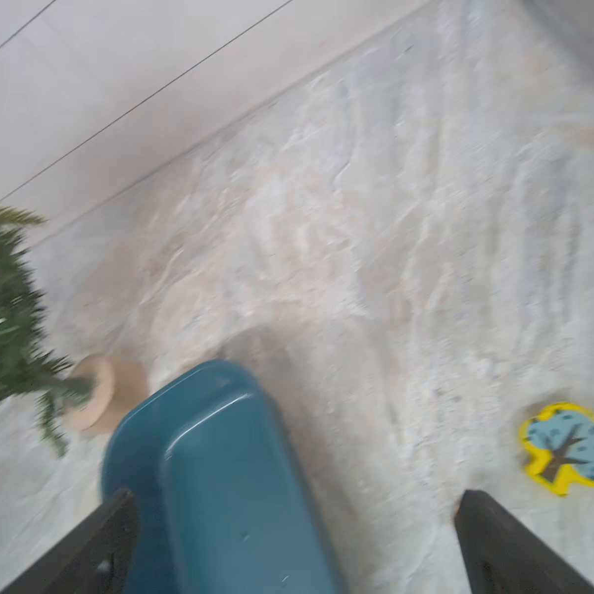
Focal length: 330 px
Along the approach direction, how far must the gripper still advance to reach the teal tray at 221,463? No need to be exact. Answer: 0.16 metres
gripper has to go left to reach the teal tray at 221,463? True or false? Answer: true
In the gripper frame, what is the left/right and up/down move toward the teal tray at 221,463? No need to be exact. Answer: 0.07 metres left, then 0.17 metres down
